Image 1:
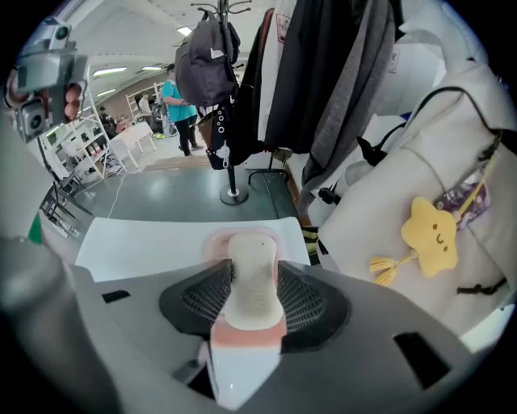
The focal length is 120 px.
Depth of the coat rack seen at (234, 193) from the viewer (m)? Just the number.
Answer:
1.264
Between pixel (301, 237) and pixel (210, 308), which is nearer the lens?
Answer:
pixel (210, 308)
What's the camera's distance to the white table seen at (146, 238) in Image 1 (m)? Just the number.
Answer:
0.140
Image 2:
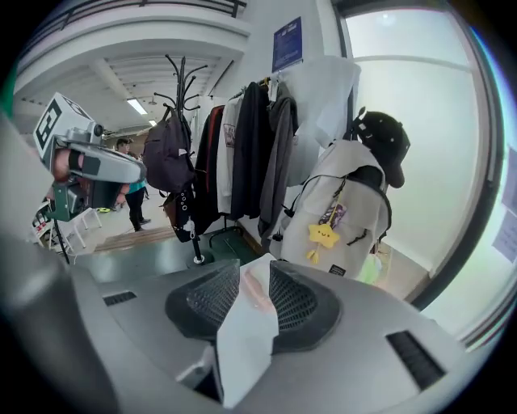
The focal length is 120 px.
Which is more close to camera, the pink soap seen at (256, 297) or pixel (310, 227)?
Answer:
pink soap seen at (256, 297)
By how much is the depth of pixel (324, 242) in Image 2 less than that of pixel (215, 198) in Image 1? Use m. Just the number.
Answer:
0.971
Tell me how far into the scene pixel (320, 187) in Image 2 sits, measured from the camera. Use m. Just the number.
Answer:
0.344
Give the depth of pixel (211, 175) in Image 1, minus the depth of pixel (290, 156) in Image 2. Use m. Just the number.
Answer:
1.017
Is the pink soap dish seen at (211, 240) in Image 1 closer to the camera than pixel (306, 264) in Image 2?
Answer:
yes
